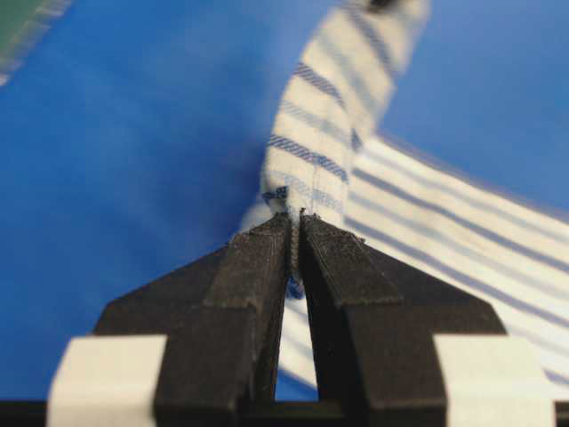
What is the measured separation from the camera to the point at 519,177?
306 mm

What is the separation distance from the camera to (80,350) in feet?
0.234

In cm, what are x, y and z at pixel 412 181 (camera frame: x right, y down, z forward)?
(7.4, -1.5, 30.3)

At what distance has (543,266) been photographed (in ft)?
0.932

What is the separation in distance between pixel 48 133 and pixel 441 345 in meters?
0.281

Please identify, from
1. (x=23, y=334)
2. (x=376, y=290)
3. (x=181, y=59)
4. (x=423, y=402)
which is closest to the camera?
(x=423, y=402)

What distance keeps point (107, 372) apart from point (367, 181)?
0.247m

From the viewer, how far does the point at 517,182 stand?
305mm

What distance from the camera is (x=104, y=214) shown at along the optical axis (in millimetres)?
288

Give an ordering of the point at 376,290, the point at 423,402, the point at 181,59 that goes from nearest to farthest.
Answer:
the point at 423,402 < the point at 376,290 < the point at 181,59

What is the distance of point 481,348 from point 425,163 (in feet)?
0.814

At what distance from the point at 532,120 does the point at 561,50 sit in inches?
2.37

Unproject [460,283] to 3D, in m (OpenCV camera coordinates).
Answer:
(0.092, 0.036, 0.278)

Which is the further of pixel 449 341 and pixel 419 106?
pixel 419 106

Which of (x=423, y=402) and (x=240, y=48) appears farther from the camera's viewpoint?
(x=240, y=48)

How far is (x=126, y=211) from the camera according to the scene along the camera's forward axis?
28.9cm

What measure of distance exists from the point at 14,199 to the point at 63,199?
0.97 inches

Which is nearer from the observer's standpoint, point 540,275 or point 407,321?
point 407,321

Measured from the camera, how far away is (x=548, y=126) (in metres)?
0.321

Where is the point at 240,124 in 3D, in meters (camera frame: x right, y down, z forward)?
(-0.019, -0.047, 0.314)

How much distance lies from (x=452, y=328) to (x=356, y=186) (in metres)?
0.229

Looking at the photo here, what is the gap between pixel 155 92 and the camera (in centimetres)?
32.1

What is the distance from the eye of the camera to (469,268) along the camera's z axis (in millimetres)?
282
